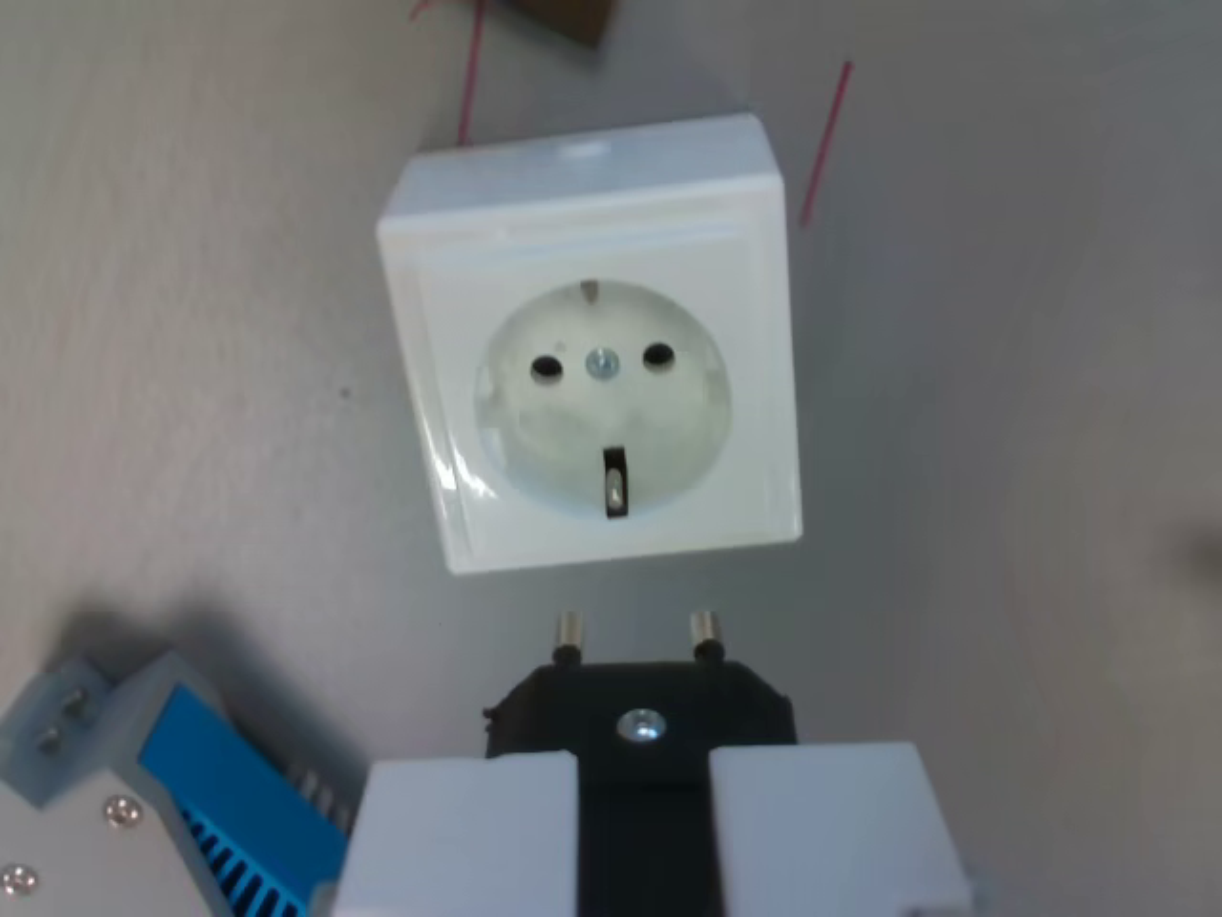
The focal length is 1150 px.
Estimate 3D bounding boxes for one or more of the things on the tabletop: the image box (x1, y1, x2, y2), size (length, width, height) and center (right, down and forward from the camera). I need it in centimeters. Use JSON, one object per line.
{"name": "white power socket", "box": [378, 115, 802, 573], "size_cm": [6.1, 5.9, 5.2], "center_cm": [-0.1, -2.2, 20.0]}

